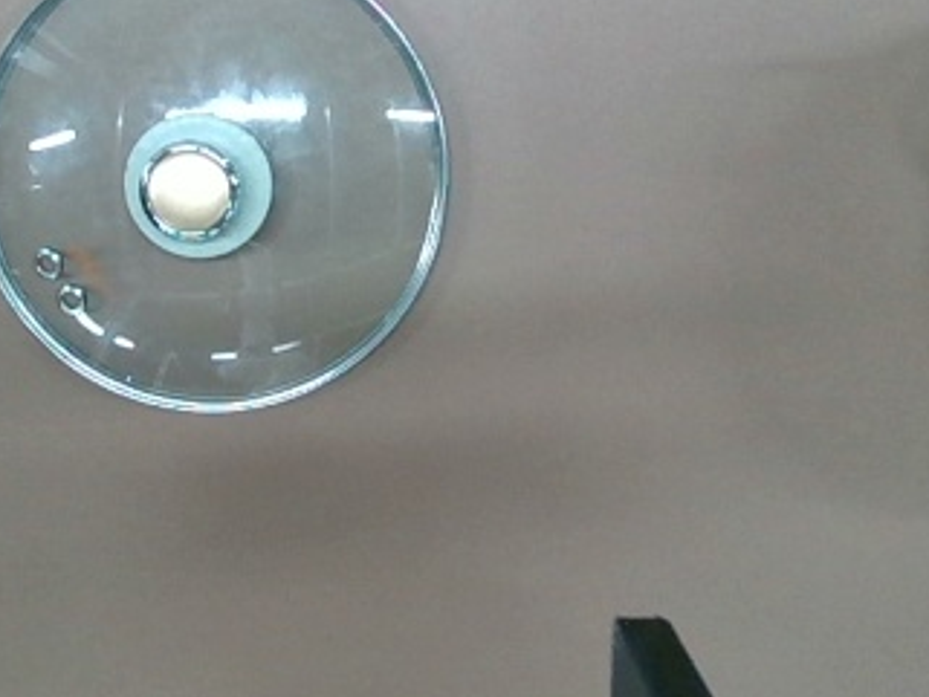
Calculate the gripper-frame translation, excluding approach, that aligns the gripper with the lid. Tell me briefly. -> You'd go 5.7 cm left and 5.2 cm up.
How far does the hand have to reach forward to get level with the lid? Tell me briefly. -> The lid: 35.2 cm.
